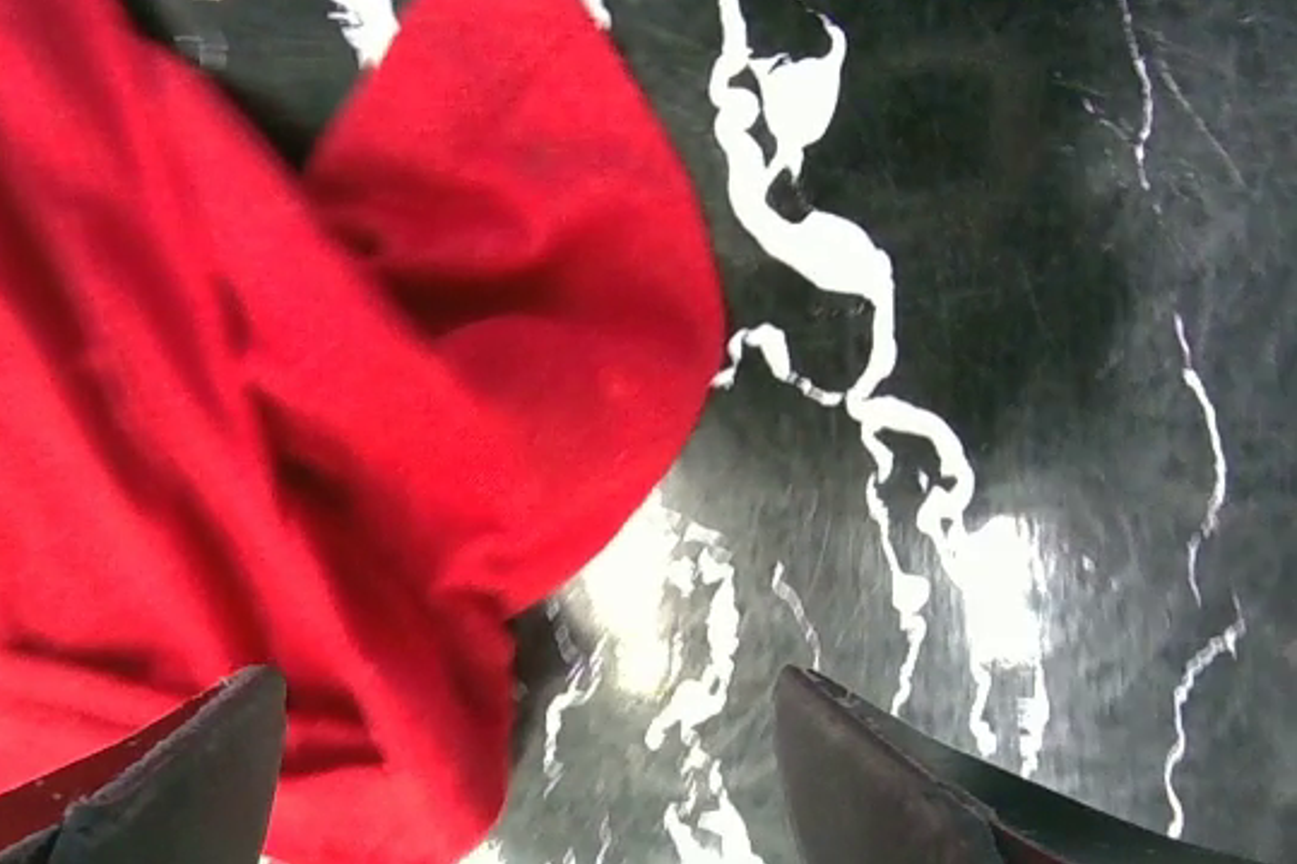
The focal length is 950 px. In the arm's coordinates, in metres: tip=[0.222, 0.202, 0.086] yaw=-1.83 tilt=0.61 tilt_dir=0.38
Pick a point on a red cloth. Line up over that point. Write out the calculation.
Red cloth: at (138, 410)
Where the gripper would land: (652, 541)
Error right in the picture ~ -0.106 m
Error up in the picture ~ 0.030 m
Picture right, in the arm's axes = (cos(yaw), sin(yaw)) = (cos(-1.83), sin(-1.83)) = (-0.256, -0.967)
Picture up, in the arm's axes = (-sin(yaw), cos(yaw)) = (0.967, -0.256)
Move = error right * picture right + error up * picture up = -0.106 * (-0.256, -0.967) + 0.030 * (0.967, -0.256) = (0.056, 0.095) m
New position = tip + move = (0.222, 0.202) + (0.056, 0.095) = (0.278, 0.297) m
Length of the move = sqrt(0.056**2 + 0.095**2) = 0.110 m
Lined up already (within 0.02 m)? 0.110 >= 0.02, so no
